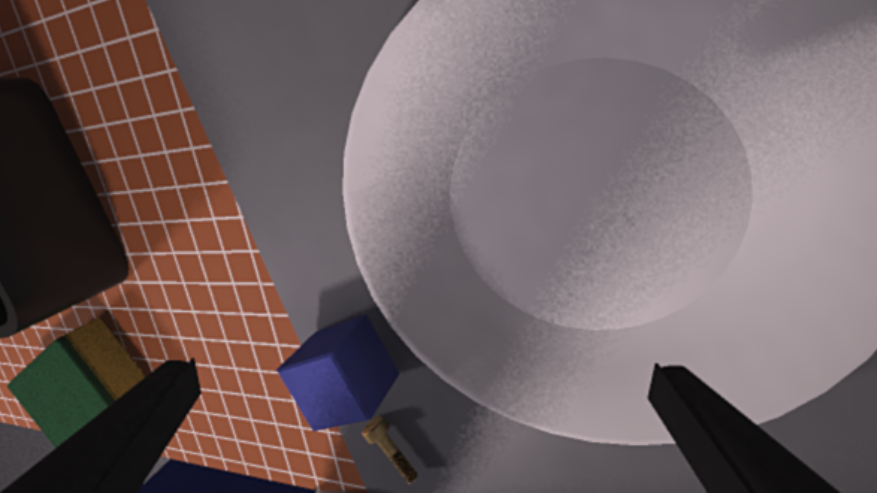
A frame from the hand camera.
The gap from the gripper tips to the sponge @ x=75, y=380 is around thirty-four centimetres.
Relative to where the gripper currently aims, the bolt lies two centimetres left and fifteen centimetres down.
Relative to the gripper, the plate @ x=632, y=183 is on the right.
The up/down move of the end effector in its own frame that lines it up with the plate is two centimetres up.
The camera is separated from the cube @ x=339, y=374 by twenty-three centimetres.
The left/right displacement of the bin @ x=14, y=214 relative to the tool tip is twenty-four centimetres left.
The distance from the camera to the bolt comes out to twenty-eight centimetres.
